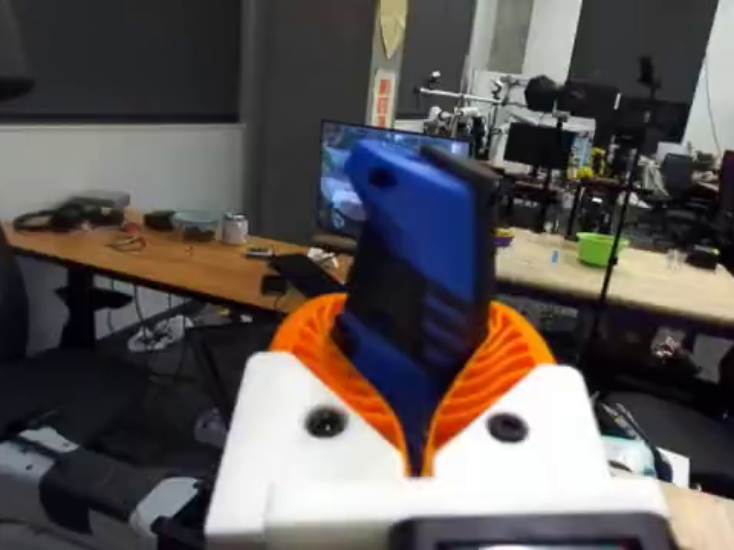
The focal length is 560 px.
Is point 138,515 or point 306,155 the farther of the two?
point 306,155

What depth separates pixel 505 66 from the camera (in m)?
6.200

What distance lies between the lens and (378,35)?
2939 mm

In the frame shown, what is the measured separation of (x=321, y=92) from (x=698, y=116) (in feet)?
16.395

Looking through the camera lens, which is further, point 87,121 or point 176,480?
point 87,121

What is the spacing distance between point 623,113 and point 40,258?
18.434ft

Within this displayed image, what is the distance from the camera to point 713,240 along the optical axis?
16.710 ft

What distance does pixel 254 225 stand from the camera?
3471 millimetres

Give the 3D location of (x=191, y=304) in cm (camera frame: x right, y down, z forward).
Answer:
(-94.9, 16.1, 311.2)

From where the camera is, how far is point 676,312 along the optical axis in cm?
194.9

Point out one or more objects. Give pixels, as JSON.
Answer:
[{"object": "blue handle", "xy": [416, 275]}]

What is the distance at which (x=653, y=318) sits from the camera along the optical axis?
1980 millimetres

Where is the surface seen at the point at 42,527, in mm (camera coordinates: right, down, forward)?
(-260, 203, 468)

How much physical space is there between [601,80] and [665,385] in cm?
513.9

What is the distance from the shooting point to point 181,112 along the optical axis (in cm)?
275.1

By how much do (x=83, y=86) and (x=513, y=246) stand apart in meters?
1.876

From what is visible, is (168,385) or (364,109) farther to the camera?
(364,109)

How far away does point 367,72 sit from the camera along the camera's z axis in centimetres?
295.9
